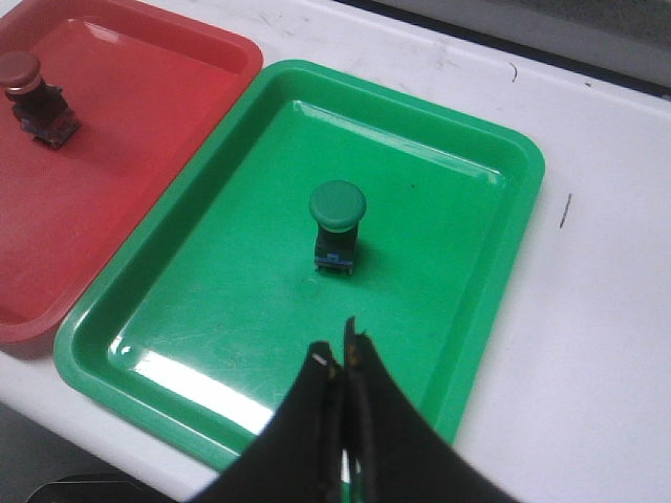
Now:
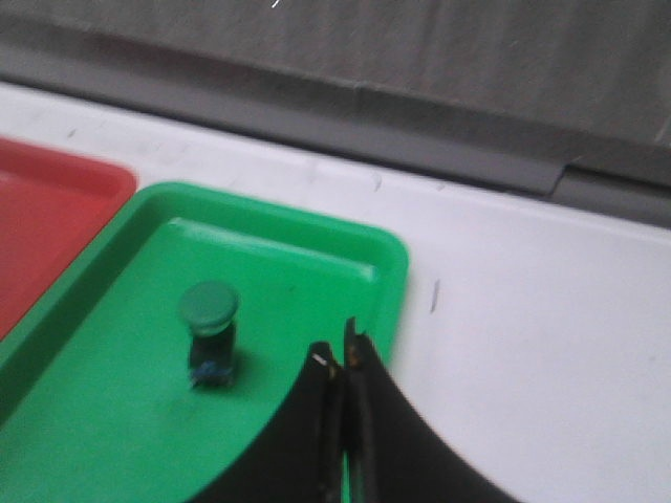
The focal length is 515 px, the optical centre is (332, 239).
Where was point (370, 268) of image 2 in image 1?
[499, 175]
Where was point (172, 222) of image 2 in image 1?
[296, 104]
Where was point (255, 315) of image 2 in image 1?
[375, 208]
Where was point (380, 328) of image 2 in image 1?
[504, 239]
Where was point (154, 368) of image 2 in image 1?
[282, 247]
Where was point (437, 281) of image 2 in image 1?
[567, 191]
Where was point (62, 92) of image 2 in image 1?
out of view
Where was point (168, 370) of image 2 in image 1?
[294, 251]
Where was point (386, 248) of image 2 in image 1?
[518, 152]
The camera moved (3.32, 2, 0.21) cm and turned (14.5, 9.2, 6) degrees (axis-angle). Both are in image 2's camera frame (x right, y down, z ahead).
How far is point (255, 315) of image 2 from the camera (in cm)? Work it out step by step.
In image 1: (375, 208)
Lens distortion: small
Without the rotation = (375, 208) rotated by (-14.5, -9.2, -6) degrees = (295, 340)
Parallax in x = 295 - 255 = 40 px
Pixels from centre = 295 - 332 = -37 px
Depth = (focal length * move right - pixels from centre * move ahead) / parallax = (515 * 3.32 - (-37) * 0.21) / 40 = (1709.8 - (-7.77)) / 40 = 1717.57 / 40 = 42.9 cm
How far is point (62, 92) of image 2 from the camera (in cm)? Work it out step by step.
In image 1: out of view, so can't triangulate
Depth by eye: about 64.3 cm
